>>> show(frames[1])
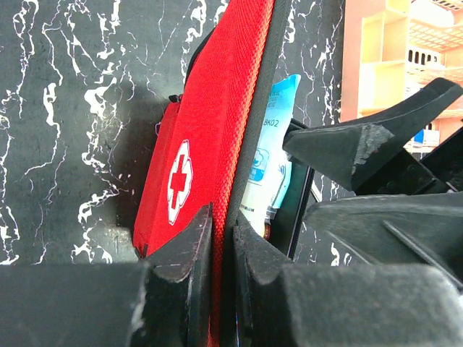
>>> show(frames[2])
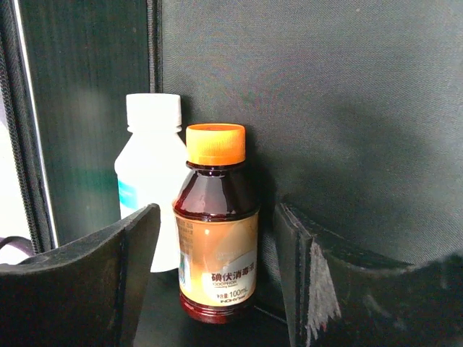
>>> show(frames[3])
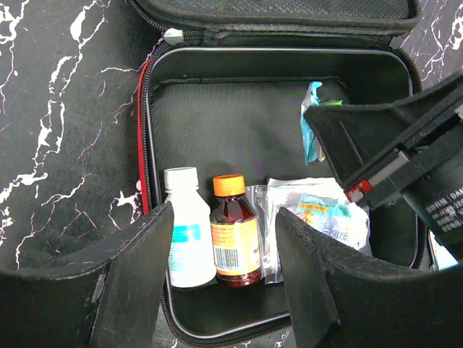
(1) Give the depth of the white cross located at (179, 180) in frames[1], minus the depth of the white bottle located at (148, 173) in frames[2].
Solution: 3.5 cm
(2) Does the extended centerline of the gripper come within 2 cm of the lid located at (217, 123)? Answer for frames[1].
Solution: No
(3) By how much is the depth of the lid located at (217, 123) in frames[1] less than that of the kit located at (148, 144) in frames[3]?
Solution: 5.5 cm
